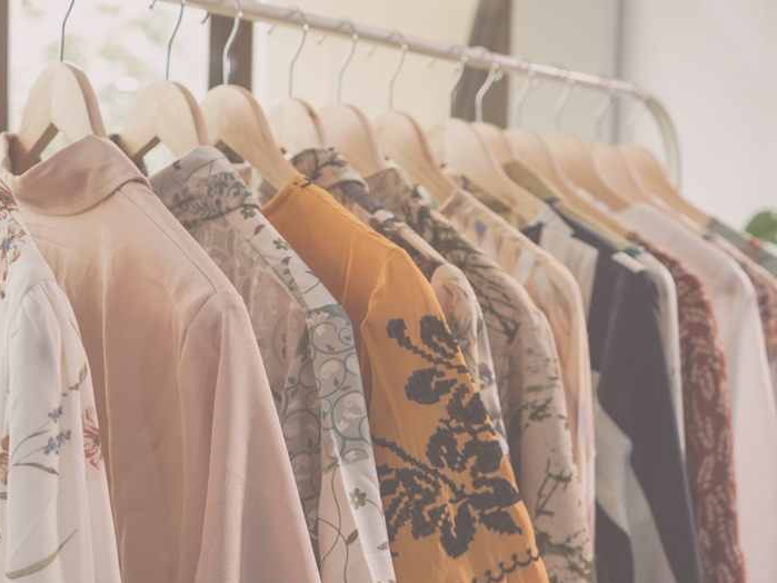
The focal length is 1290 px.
Which has the larger depth value, the garment collar near <68, 176> or the floral print blouse near <555, 309>?

floral print blouse

